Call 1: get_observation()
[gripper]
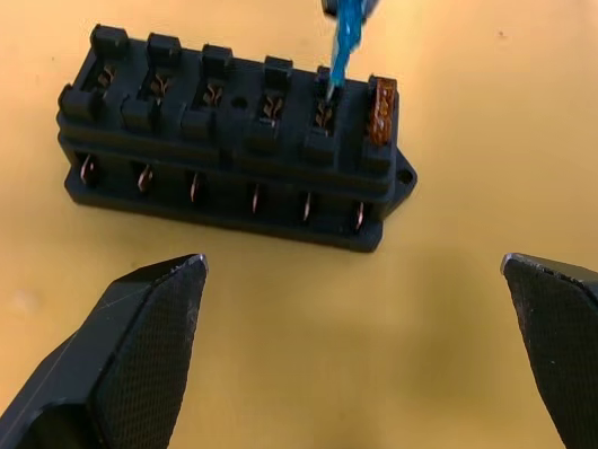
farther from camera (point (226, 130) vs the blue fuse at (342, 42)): point (226, 130)
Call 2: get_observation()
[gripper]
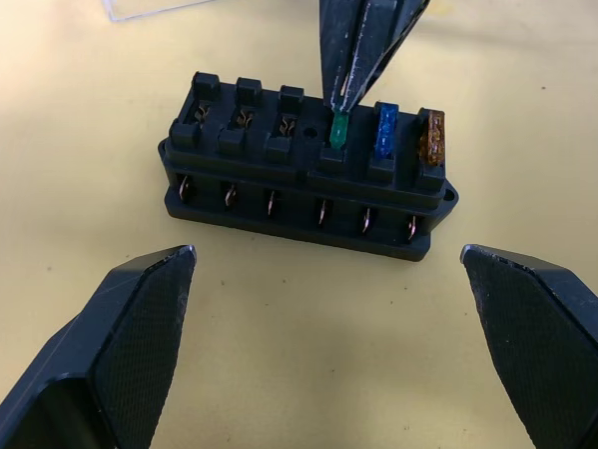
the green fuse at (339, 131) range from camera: 12 cm
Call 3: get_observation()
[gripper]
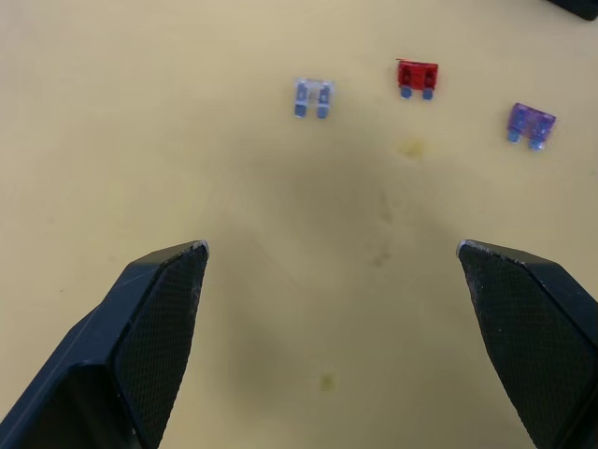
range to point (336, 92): 17 cm
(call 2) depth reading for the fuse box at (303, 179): 13 cm
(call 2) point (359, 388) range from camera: 12 cm
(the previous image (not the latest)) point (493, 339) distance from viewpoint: 9 cm
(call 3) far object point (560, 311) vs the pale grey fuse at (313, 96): the pale grey fuse at (313, 96)
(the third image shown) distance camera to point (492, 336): 9 cm
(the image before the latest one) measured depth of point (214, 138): 13 cm
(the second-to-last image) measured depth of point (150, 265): 8 cm
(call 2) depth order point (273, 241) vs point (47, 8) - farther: point (47, 8)
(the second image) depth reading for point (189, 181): 13 cm
